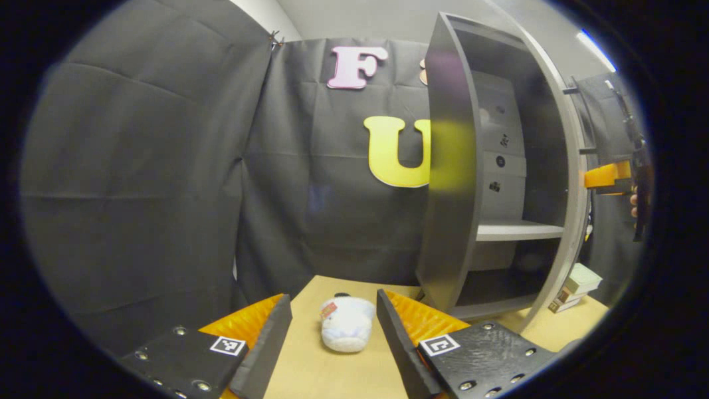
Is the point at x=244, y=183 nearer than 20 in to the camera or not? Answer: nope
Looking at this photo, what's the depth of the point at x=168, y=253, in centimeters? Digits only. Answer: 46.8
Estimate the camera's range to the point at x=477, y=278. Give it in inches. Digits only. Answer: 20.8
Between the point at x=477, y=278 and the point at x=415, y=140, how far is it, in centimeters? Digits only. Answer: 62.2
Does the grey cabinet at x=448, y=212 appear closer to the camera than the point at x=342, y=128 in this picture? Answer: yep
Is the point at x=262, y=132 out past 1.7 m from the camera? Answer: nope
